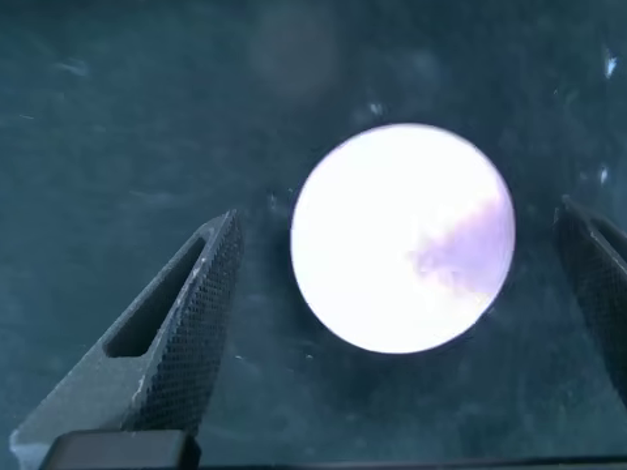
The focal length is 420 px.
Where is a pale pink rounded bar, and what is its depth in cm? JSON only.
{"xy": [404, 235], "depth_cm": 11.5}
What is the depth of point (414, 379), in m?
0.166
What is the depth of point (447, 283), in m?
0.119
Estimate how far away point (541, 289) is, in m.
0.159
